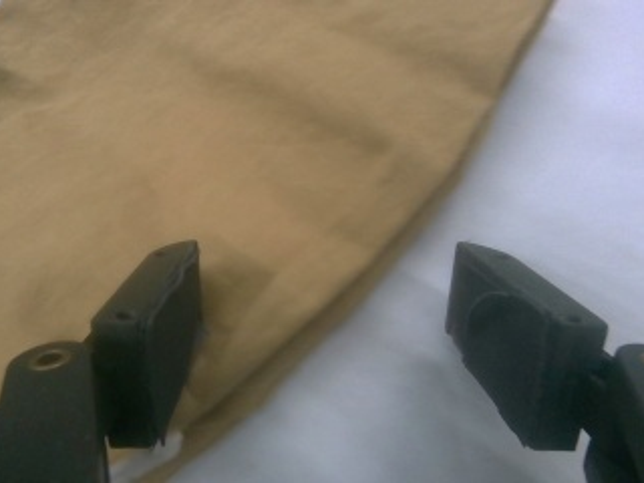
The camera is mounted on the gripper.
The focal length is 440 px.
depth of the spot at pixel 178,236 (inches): 3.9
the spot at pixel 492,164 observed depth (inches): 5.2
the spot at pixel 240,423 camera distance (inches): 3.7
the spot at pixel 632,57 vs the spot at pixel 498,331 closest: spot at pixel 498,331
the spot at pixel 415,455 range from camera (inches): 4.2
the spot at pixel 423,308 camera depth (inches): 4.5
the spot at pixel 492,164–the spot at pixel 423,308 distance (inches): 2.0
